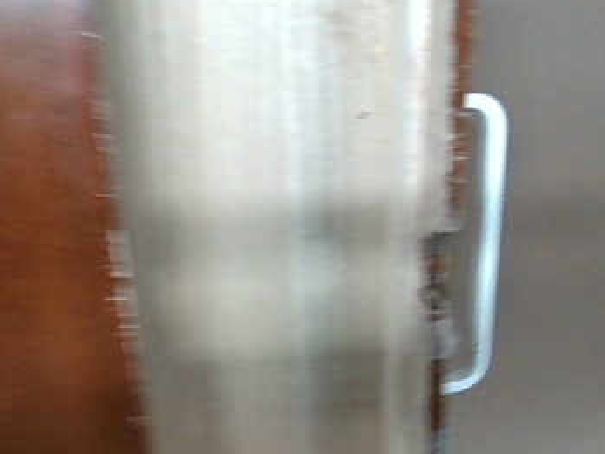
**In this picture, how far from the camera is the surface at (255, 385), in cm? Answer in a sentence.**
Its depth is about 40.0 cm.

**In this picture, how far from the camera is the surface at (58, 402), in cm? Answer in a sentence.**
Its depth is about 30.2 cm.

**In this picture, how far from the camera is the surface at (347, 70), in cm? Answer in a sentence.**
Its depth is about 36.6 cm.

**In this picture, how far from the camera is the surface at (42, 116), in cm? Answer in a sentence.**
Its depth is about 27.2 cm.

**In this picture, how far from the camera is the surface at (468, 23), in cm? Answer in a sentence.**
Its depth is about 30.1 cm.

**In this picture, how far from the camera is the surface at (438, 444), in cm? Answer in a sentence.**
Its depth is about 35.1 cm.

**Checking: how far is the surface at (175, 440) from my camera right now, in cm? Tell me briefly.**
Close to 40.1 cm.

